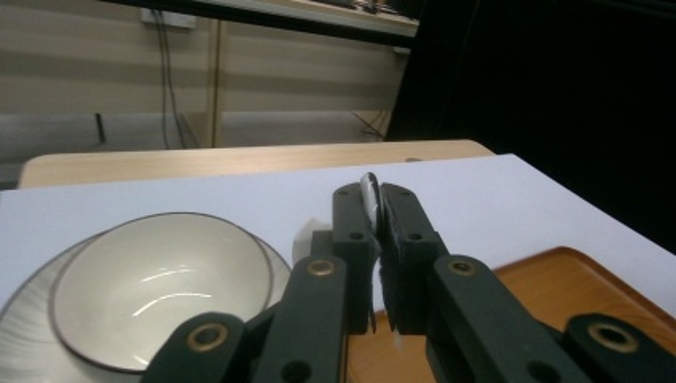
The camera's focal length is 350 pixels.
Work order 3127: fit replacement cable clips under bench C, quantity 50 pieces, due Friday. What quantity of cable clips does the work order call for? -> The work order calls for 50 pieces.
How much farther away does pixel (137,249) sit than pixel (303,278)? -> Something like 0.159 meters.
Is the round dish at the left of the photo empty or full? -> It is empty.
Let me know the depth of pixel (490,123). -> Close to 1.370 meters.
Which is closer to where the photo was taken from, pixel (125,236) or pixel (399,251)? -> Pixel (399,251) is closer to the camera.
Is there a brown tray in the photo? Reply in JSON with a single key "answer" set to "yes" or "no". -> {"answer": "yes"}
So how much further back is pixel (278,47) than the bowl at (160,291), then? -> Close to 1.203 meters.
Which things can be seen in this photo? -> A white bowl on a plate, a brown tray, a dark gripper holding a shiny metal object, a white-covered table and some cables are in view.
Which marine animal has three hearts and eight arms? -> The octopus has three hearts and eight arms.
